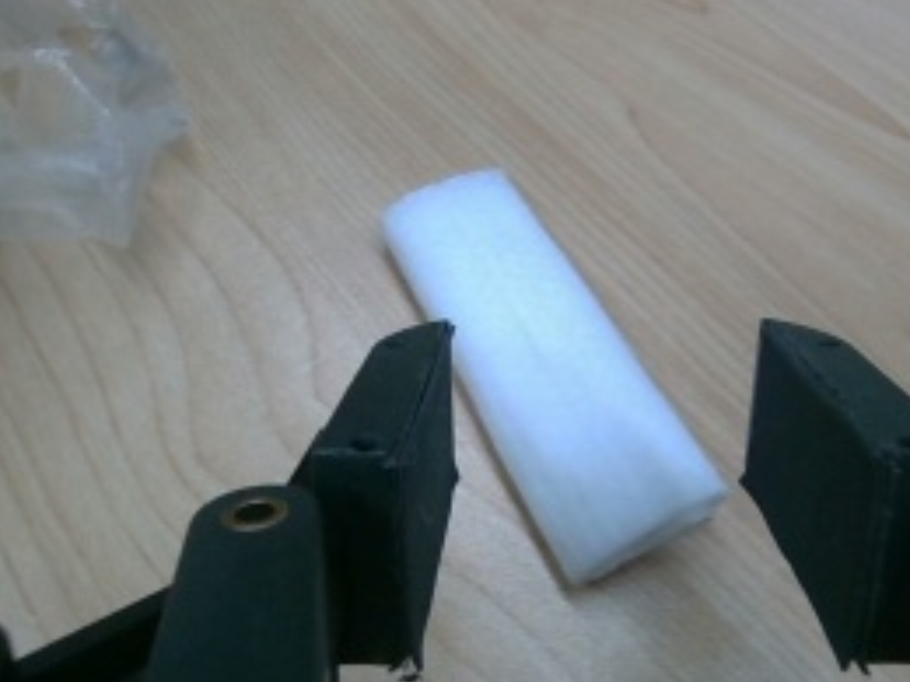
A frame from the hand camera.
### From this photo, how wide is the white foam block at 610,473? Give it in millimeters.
~31mm

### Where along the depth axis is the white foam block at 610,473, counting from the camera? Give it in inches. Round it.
~5in

